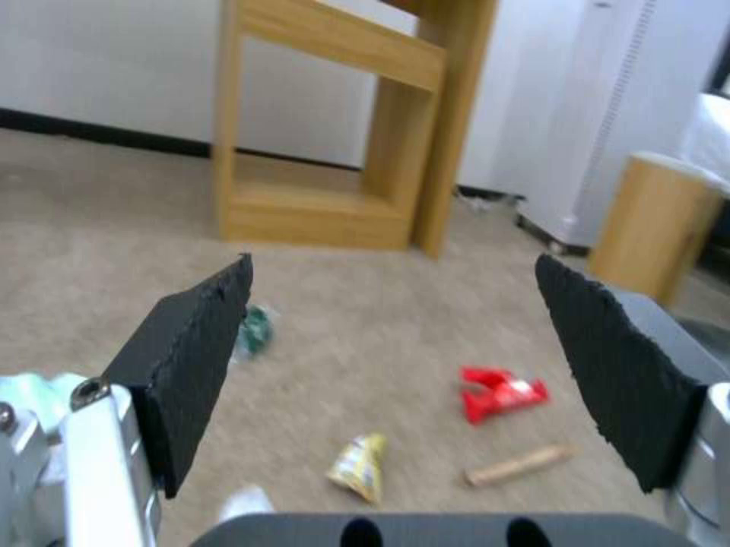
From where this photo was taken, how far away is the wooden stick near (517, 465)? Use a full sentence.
The z-distance from the camera to the wooden stick near (517, 465) is 0.595 m.

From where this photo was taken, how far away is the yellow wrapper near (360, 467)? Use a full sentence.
The z-distance from the camera to the yellow wrapper near (360, 467) is 0.507 m.

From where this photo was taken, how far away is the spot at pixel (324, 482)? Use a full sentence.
The z-distance from the camera to the spot at pixel (324, 482) is 0.507 m.

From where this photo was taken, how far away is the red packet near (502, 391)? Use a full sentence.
The z-distance from the camera to the red packet near (502, 391) is 0.691 m.

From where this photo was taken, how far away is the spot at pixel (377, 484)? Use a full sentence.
The z-distance from the camera to the spot at pixel (377, 484) is 0.514 m.

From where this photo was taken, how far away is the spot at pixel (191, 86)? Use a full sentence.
The z-distance from the camera to the spot at pixel (191, 86) is 1.353 m.

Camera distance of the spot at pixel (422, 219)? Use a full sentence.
By my estimate, the spot at pixel (422, 219) is 1.235 m from the camera.

